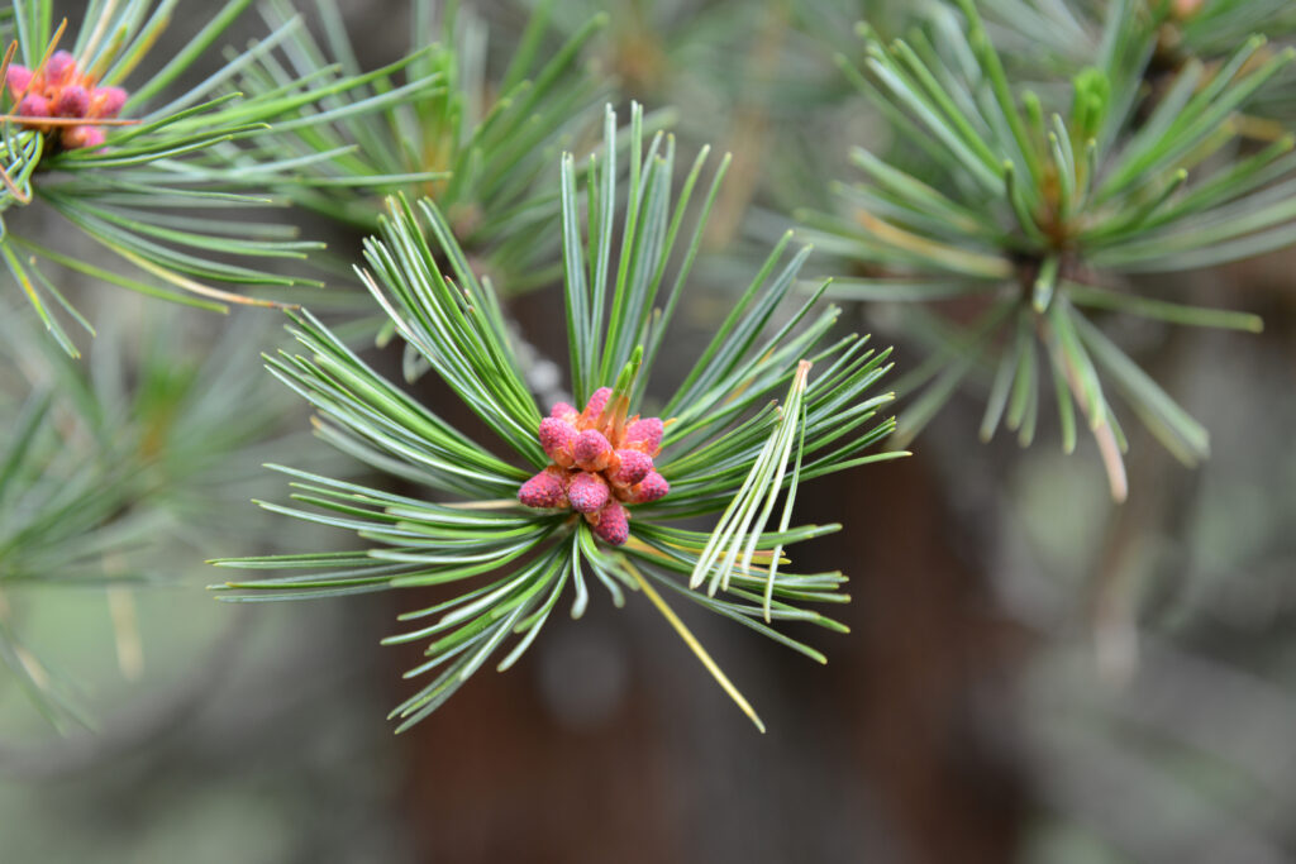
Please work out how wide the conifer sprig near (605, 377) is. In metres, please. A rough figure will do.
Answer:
Around 0.11 metres, I'd say.
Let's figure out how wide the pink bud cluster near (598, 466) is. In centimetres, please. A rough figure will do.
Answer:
About 2 centimetres.
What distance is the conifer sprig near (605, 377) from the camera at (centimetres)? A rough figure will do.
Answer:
It's about 20 centimetres away.
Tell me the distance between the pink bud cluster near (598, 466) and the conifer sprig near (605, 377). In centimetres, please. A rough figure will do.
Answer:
About 2 centimetres apart.
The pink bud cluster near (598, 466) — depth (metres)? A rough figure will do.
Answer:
Close to 0.18 metres.
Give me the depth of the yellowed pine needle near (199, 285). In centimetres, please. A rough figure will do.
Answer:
About 21 centimetres.
